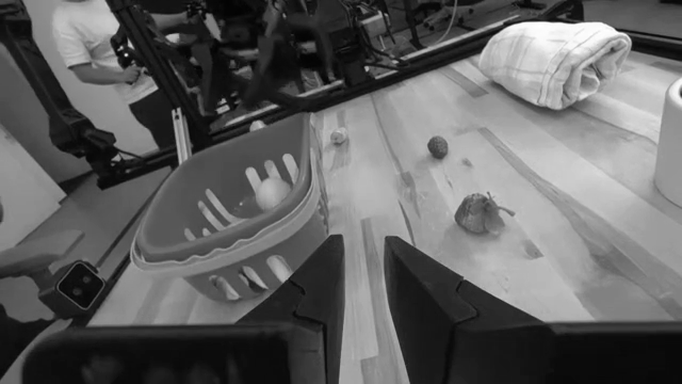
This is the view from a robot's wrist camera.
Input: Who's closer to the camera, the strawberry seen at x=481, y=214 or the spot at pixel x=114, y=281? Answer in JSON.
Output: {"value": "strawberry seen at x=481, y=214"}
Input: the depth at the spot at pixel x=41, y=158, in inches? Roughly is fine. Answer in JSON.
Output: {"value_in": 144}
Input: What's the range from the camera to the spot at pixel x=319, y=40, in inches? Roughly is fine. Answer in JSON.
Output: {"value_in": 14}
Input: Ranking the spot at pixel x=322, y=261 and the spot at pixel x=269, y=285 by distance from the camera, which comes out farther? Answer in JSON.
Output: {"value": "spot at pixel x=269, y=285"}
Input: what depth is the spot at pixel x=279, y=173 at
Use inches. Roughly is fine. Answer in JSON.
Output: {"value_in": 18}
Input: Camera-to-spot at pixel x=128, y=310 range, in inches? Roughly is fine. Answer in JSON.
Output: {"value_in": 15}
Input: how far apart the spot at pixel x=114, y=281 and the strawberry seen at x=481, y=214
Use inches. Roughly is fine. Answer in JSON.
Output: {"value_in": 17}
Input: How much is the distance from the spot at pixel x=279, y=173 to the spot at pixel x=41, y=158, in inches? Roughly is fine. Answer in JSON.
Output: {"value_in": 176}
